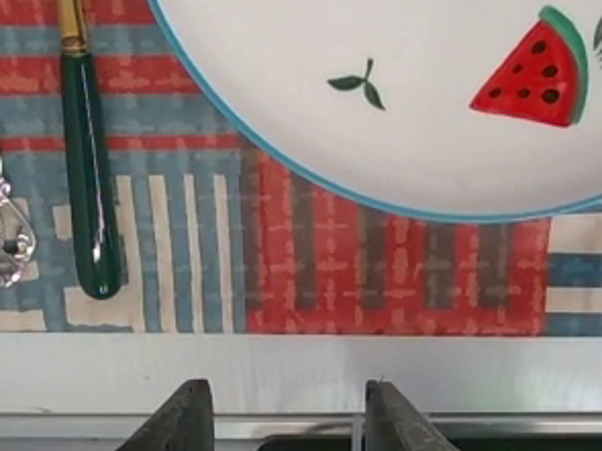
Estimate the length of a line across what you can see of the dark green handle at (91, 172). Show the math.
Physical size: about 8.2 cm
Edge pixels: (80, 54), (103, 298)
Size in the image = sqrt((103 - 80)^2 + (298 - 54)^2) = 245 px
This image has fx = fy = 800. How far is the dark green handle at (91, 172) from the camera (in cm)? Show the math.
Depth = focal length * physical size / size in the image = 800 * 8.2 / 245 = 26.8 cm
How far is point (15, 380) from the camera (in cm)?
31.2
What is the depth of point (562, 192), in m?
0.248
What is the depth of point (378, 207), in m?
0.246
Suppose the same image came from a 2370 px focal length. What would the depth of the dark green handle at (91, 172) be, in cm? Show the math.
Depth = focal length * physical size / size in the image = 2370 * 8.2 / 245 = 79.3 cm
